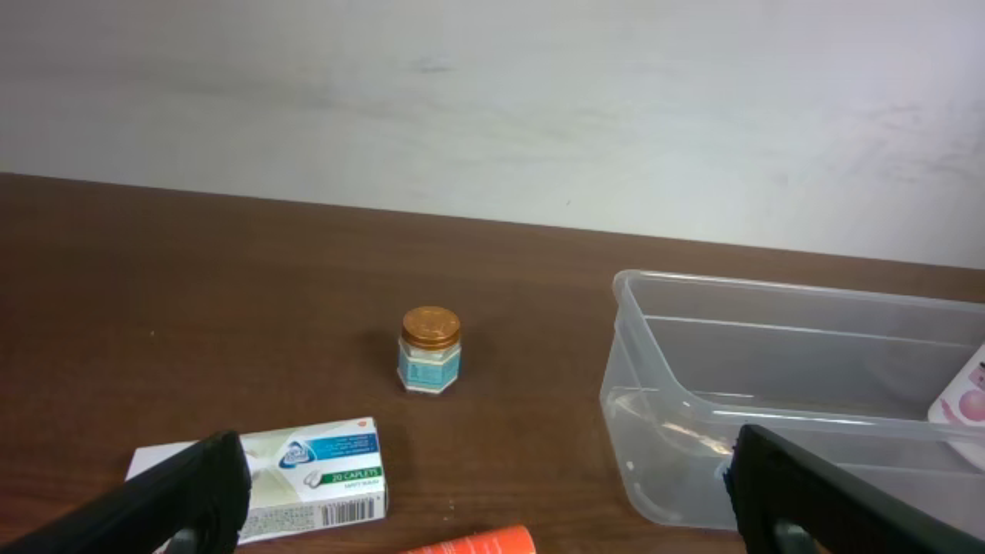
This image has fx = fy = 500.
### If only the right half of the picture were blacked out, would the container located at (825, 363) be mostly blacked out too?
yes

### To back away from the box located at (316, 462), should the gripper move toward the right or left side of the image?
right

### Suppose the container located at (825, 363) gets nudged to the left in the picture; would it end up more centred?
yes

